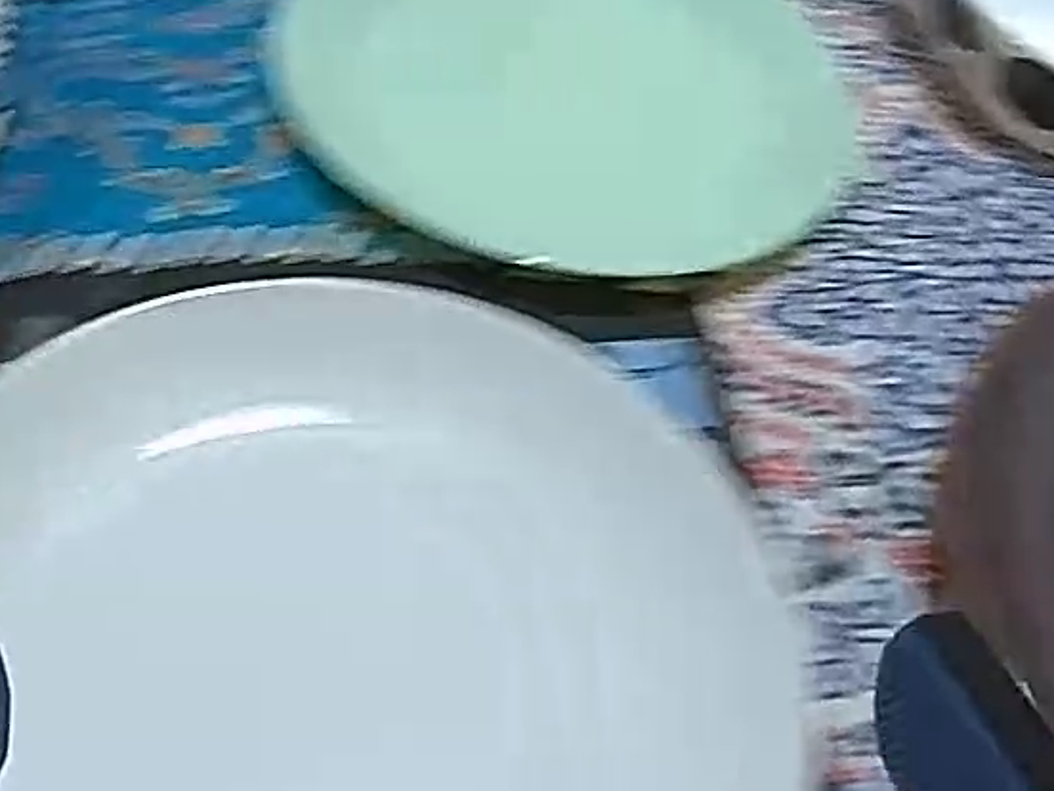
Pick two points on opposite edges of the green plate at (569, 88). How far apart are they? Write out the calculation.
True size ≈ 18.6 cm
Opposite edges: (265, 32), (862, 141)
Apparent size = √((862 - 265)² + (141 - 32)²) = 607 px
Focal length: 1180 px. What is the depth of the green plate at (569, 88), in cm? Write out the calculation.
Distance = focal length · true size / apparent size = 1180 · 18.6 / 607 = 36.2 cm
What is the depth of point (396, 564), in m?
0.24
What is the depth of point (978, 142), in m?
0.36
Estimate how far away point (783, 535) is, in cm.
26.1
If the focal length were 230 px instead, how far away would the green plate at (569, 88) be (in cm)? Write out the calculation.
Distance = focal length · true size / apparent size = 230 · 18.6 / 607 = 7.0 cm
